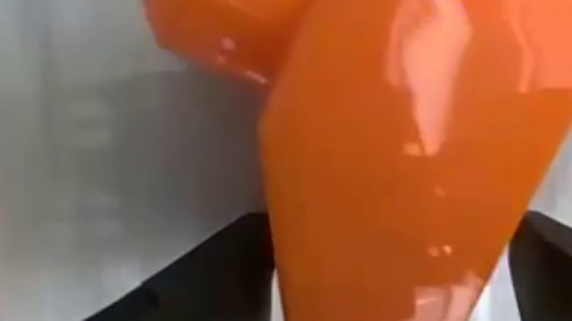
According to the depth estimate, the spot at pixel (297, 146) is 7.6 cm from the camera.
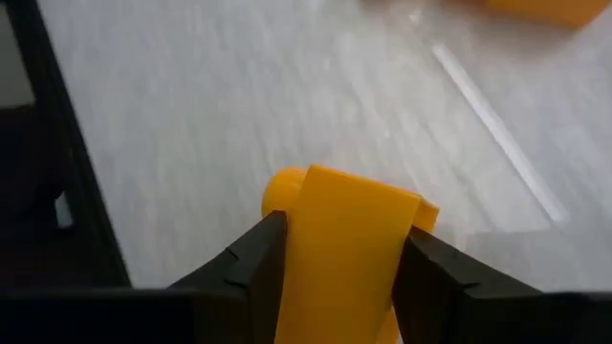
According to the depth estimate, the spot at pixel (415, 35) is 13.2 cm from the camera.
